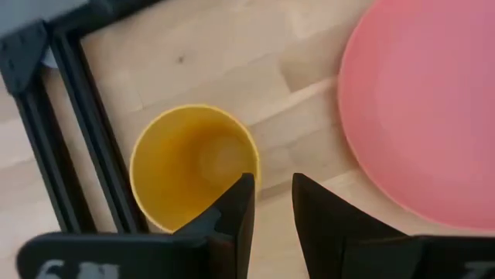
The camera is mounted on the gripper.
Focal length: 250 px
The black frame rail at column 85, row 132 reaches the coral plate at column 425, row 108 after moving, by the camera's directions, 12.8 inches right, 0.9 inches up and 0.0 inches forward.
The horizontal direction the yellow cup at column 193, row 164 must move in the image to reach the coral plate at column 425, row 108 is right.
The vertical direction in the picture that takes the coral plate at column 425, row 108 to the yellow cup at column 193, row 164 is down.
